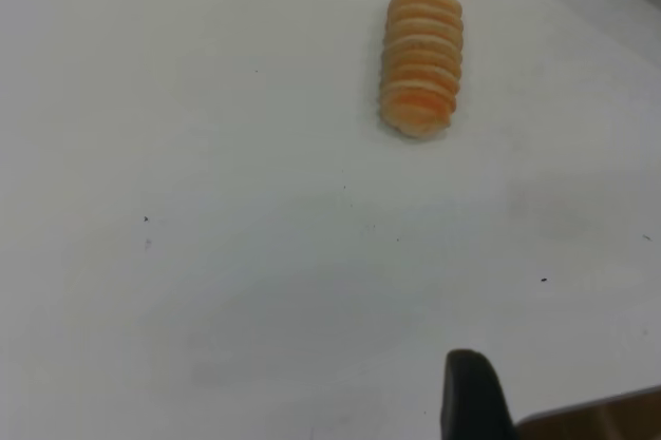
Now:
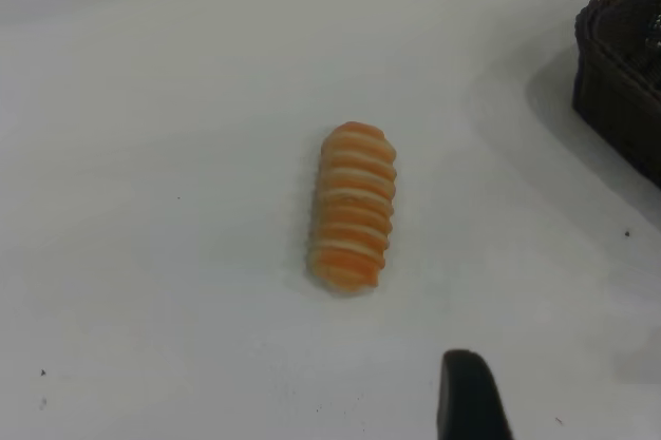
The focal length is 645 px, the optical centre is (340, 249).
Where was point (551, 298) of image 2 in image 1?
[633, 131]
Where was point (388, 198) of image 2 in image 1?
[456, 45]
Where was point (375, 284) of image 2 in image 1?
[447, 123]
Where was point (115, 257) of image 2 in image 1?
[202, 123]
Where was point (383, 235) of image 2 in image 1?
[453, 77]
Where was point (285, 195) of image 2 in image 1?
[355, 60]
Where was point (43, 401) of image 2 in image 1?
[147, 240]
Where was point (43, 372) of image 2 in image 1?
[146, 219]
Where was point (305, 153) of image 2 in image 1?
[373, 23]
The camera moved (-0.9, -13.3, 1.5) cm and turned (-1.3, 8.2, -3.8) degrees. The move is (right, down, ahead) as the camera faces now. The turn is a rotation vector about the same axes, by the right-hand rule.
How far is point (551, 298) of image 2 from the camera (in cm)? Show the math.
Match in image 1: (633, 131)
Lens distortion: small
Corrected for the turn = (633, 131) rotated by (1.3, -8.2, 3.8) degrees = (536, 138)
Parallax in y = 138 - 298 = -160 px
Pixels from centre = 138 - 249 = -111 px
Depth = (focal length * move down - pixels from centre * move ahead) / parallax = (645 * (-13.3) - (-111) * 1.5) / (-160) = (-8578.5 - (-166.5)) / (-160) = -8412 / (-160) = 52.6 cm
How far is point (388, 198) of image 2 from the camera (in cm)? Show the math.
Match in image 1: (456, 45)
Lens distortion: small
Corrected for the turn = (456, 45) rotated by (1.3, -8.2, 3.8) degrees = (377, 37)
Parallax in y = 37 - 198 = -161 px
Pixels from centre = 37 - 249 = -212 px
Depth = (focal length * move down - pixels from centre * move ahead) / parallax = (645 * (-13.3) - (-212) * 1.5) / (-161) = (-8578.5 - (-318)) / (-161) = -8260.5 / (-161) = 51.3 cm
